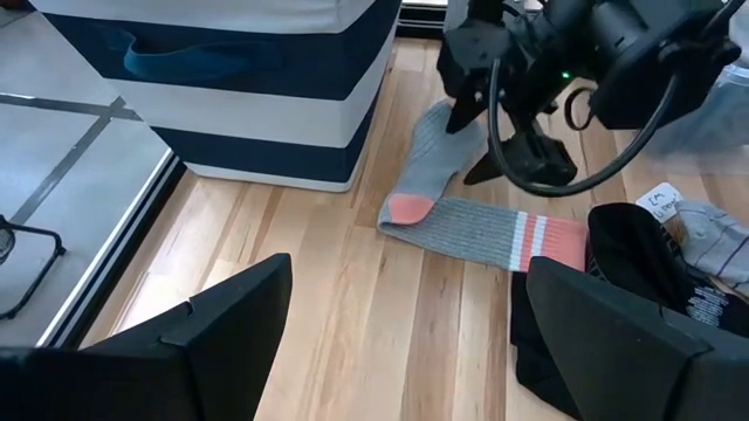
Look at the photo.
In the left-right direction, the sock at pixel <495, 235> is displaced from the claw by 12.5 centimeters right.
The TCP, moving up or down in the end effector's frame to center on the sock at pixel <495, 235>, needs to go 11.7 centimeters down.
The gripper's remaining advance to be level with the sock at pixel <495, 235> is 30.6 centimeters.
